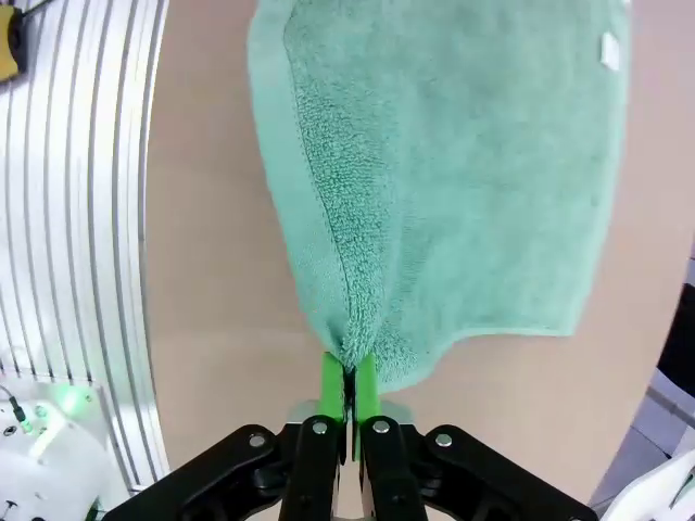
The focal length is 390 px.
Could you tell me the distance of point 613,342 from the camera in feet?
1.185

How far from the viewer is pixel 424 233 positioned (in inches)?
10.51

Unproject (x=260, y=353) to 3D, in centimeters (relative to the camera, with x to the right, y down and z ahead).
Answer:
(-6.5, 6.2, 27.7)

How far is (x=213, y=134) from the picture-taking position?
0.228m

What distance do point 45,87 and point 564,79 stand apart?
1.641 ft

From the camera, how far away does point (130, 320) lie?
1.267 ft

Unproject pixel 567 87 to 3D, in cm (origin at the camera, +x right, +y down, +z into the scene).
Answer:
(17.4, -14.5, 25.7)

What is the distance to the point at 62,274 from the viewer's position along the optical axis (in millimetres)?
355

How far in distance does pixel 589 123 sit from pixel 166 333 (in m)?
0.372

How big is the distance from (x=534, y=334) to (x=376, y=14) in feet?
0.949

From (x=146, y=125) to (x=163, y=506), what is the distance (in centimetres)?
36.4

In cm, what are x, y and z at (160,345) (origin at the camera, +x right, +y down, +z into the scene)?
(-13.8, 5.6, 26.0)

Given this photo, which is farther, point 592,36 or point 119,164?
point 119,164

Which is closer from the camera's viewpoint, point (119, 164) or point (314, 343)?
point (314, 343)

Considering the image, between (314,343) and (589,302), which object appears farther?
(589,302)

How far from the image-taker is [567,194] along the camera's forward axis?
28.6 centimetres

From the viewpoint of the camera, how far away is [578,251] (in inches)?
12.25

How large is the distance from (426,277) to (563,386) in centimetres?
22.4

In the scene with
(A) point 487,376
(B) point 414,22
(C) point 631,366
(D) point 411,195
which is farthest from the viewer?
(C) point 631,366

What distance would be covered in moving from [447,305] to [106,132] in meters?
0.362

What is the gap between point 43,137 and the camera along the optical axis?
310 millimetres

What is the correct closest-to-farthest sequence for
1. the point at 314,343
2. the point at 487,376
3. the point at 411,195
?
the point at 411,195
the point at 314,343
the point at 487,376

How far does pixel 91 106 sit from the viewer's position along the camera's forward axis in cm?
31.6
